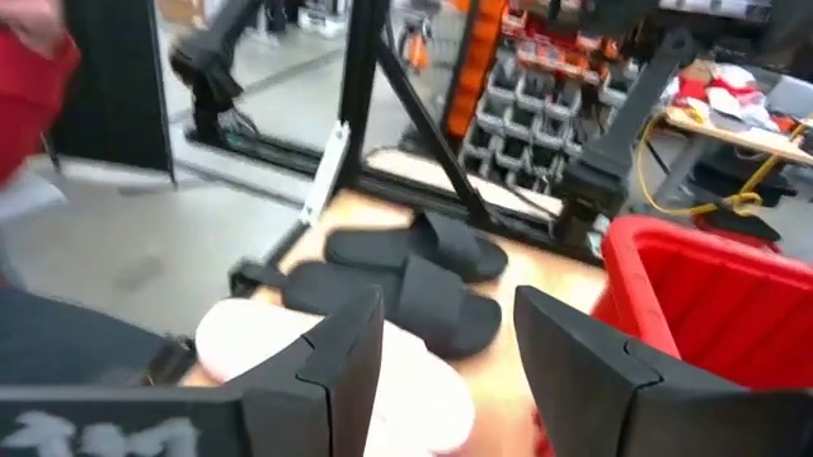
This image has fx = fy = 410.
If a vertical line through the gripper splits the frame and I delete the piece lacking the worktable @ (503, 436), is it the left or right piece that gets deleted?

left

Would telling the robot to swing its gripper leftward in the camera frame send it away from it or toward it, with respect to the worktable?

away from it

